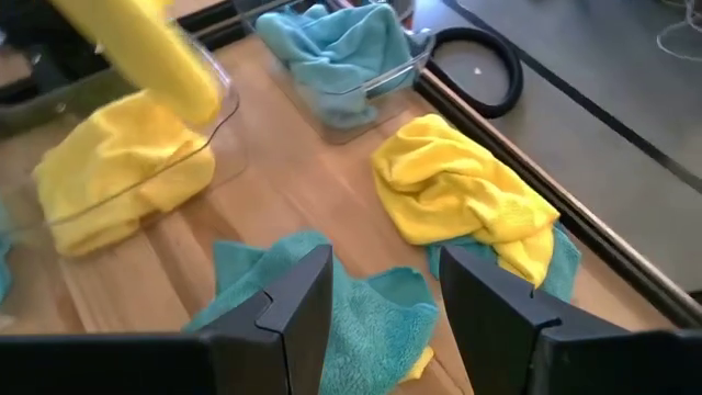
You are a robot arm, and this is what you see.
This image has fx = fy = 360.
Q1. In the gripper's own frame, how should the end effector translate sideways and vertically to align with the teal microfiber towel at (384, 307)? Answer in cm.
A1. right by 1.7 centimeters; down by 17.7 centimeters

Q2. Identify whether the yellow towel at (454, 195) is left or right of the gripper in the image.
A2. right

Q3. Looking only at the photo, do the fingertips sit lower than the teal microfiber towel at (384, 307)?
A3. no

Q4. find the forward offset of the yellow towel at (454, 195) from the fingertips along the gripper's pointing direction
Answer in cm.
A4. about 28.6 centimeters

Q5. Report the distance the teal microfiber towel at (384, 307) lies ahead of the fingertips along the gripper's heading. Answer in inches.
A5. about 8.1 inches

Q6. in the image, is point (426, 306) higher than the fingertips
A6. no

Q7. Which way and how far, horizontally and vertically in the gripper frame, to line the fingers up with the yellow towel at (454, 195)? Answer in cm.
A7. right by 10.0 centimeters; down by 8.5 centimeters

